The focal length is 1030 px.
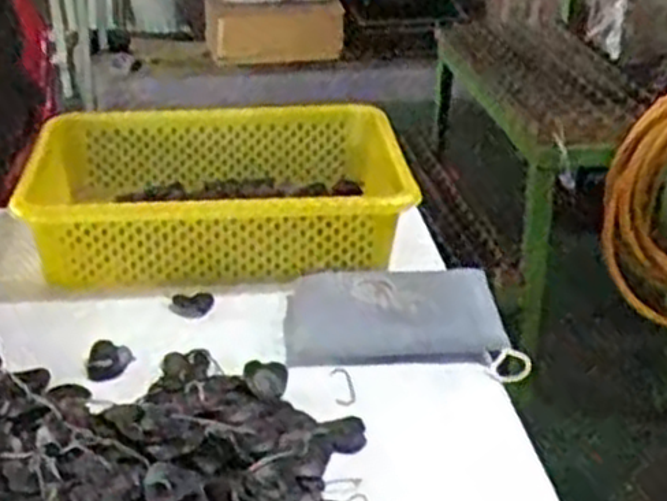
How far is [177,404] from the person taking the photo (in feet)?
2.43

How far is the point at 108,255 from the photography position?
91.4cm

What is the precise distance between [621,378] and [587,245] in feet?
0.68

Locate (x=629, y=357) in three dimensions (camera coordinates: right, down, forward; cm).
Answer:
(44.9, 16.3, 160.4)

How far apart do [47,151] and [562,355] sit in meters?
0.90

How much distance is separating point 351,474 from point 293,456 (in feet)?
0.14

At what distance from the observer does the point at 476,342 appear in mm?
843

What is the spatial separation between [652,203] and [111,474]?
1.14m

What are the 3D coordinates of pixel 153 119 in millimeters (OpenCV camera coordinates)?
(-197, -143, 1124)

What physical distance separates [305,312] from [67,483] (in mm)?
278

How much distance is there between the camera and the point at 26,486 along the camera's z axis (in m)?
0.66

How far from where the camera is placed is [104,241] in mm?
907

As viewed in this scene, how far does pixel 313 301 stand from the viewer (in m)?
0.88

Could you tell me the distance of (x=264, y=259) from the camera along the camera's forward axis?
0.93m

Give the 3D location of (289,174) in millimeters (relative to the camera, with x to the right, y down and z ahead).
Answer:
(-49, -84, 1136)

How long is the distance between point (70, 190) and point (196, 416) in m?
0.43

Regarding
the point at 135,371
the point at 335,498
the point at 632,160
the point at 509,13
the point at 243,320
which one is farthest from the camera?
the point at 509,13

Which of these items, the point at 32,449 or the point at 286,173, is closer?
the point at 32,449

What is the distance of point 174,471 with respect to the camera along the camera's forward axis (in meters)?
0.65

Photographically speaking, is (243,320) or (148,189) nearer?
(243,320)

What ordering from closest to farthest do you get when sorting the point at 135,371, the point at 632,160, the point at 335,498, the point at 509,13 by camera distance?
the point at 335,498 < the point at 135,371 < the point at 632,160 < the point at 509,13

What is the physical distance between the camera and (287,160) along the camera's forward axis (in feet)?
3.73

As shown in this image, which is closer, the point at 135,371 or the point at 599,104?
the point at 135,371
